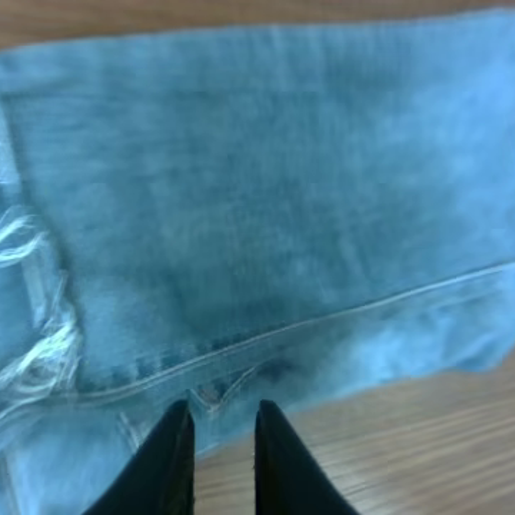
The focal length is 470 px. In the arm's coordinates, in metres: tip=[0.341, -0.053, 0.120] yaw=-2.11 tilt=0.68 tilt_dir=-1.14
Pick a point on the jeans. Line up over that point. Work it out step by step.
Jeans: at (222, 219)
Where the gripper would land: (104, 353)
Error right in the image ≈ 0.061 m
Error up in the image ≈ 0.068 m
Image right, in the arm's axes = (cos(yaw), sin(yaw)) = (cos(-2.11), sin(-2.11)) = (-0.513, -0.858)
Image up, in the arm's axes = (-sin(yaw), cos(yaw)) = (0.858, -0.513)
Move = error right × image right + error up × image up = 0.061 × (-0.513, -0.858) + 0.068 × (0.858, -0.513) = (0.027, -0.087) m
New position = tip + move = (0.341, -0.053) + (0.027, -0.087) = (0.368, -0.140) m
Distance to move = √(0.027² + (-0.087)²) = 0.091 m
Lined up already (within 0.02 m)? 0.091 ≥ 0.02, so no
